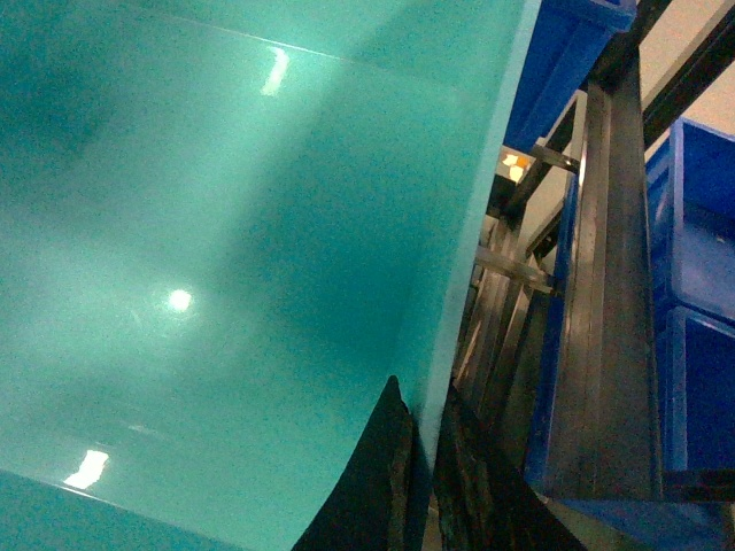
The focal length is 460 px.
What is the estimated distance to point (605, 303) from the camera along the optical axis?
0.425 meters

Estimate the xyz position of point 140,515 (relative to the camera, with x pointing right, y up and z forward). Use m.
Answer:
(-0.083, -0.082, 0.160)

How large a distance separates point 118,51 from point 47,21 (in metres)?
0.036

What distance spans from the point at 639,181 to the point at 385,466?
0.541m

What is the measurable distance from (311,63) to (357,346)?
0.136 metres

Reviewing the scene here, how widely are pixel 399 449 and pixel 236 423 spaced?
116 mm

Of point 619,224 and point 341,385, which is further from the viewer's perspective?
point 619,224

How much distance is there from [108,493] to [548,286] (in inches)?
18.97

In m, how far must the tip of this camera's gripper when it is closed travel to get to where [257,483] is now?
0.097

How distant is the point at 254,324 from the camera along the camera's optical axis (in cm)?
18.6

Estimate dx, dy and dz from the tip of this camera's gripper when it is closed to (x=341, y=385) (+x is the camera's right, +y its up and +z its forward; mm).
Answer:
(-23, -16, 78)

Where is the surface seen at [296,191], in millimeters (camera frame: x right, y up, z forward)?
(-36, 41, 205)

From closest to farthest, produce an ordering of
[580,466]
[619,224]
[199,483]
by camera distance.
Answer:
1. [199,483]
2. [580,466]
3. [619,224]

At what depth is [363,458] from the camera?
0.074m

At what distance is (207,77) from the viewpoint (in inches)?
8.57

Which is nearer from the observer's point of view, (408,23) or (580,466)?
(408,23)

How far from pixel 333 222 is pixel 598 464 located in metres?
0.265

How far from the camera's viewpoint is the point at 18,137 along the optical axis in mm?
208

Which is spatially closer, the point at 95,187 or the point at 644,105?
the point at 95,187

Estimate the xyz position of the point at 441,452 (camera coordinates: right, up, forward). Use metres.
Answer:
(0.011, -0.030, 0.081)

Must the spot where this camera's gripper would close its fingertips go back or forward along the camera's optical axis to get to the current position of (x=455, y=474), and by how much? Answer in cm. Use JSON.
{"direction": "back", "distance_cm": 2.5}

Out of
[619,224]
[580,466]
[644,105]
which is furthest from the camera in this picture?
[644,105]

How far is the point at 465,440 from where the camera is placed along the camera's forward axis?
0.257ft

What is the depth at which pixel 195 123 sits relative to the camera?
0.212 metres

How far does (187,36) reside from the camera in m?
0.223

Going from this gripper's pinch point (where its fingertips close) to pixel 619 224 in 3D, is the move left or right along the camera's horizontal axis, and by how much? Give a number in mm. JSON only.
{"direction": "right", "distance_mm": 245}

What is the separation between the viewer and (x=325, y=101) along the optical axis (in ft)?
0.704
